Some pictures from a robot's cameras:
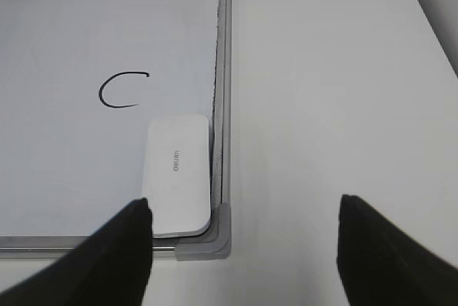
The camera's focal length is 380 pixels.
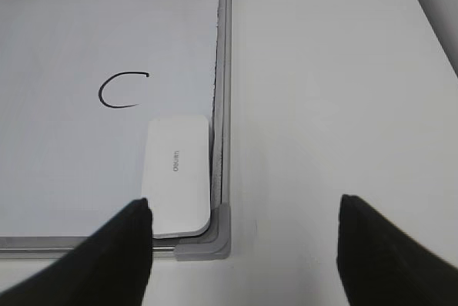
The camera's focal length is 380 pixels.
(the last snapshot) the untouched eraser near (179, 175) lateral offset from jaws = left: 57 mm
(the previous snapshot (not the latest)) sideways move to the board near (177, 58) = left: 78 mm
